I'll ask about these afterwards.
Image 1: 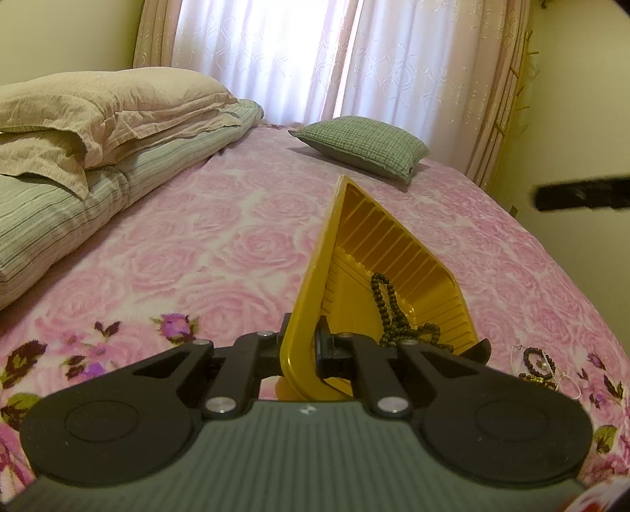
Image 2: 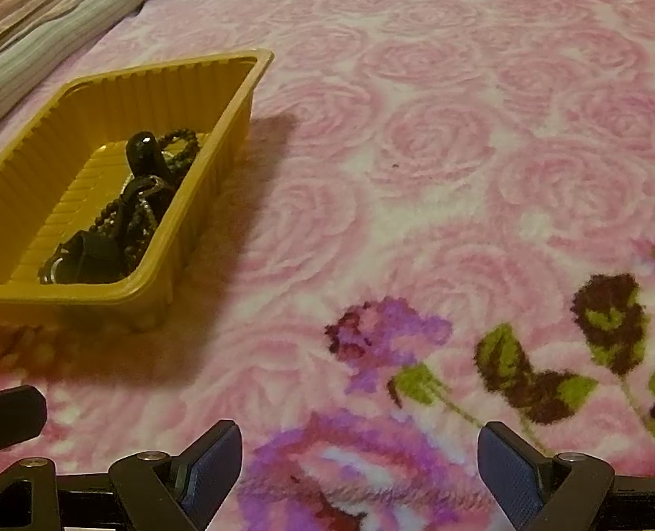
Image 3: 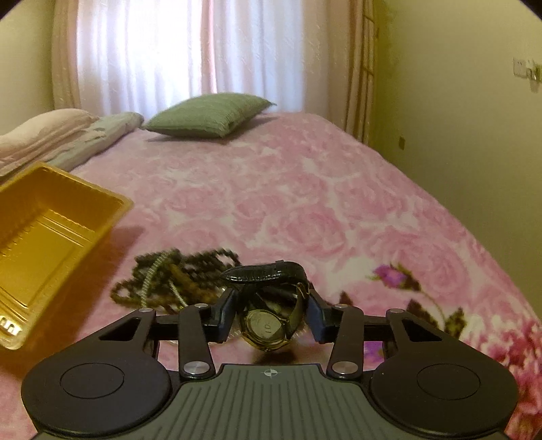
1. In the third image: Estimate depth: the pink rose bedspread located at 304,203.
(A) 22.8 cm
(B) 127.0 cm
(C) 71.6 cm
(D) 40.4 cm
D
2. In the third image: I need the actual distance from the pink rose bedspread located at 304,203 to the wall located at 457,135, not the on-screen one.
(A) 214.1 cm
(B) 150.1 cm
B
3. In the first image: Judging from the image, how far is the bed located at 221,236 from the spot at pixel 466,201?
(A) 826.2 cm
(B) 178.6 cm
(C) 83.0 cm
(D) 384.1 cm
C
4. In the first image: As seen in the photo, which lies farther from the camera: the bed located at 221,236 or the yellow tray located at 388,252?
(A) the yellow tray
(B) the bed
B
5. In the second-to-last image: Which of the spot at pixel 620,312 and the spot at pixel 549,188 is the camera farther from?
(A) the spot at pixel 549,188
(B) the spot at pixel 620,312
A
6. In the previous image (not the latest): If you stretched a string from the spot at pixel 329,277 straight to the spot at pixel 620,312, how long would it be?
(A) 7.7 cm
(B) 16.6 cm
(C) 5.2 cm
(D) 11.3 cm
B
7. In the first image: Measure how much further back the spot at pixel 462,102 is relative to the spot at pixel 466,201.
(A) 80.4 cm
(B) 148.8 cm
A
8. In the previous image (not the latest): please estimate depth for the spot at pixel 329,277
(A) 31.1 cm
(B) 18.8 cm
A
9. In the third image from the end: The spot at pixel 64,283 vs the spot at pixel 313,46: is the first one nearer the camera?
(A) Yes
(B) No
A
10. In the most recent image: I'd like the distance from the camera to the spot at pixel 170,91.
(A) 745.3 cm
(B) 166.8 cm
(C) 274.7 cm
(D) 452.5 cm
B
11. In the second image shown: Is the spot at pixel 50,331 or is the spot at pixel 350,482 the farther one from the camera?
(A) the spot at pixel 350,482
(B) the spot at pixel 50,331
B
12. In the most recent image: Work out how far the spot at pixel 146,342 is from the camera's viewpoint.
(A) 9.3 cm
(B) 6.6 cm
B
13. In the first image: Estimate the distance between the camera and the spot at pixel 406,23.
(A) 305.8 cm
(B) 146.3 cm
B
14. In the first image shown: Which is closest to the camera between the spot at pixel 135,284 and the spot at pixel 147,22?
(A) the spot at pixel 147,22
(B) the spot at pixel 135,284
B
